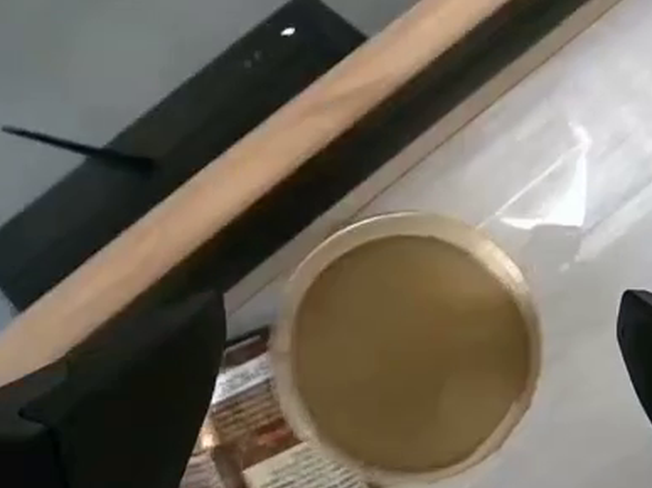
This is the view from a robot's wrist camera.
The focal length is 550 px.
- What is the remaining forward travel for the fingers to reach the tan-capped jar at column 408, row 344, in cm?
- About 0.7 centimetres along the axis.
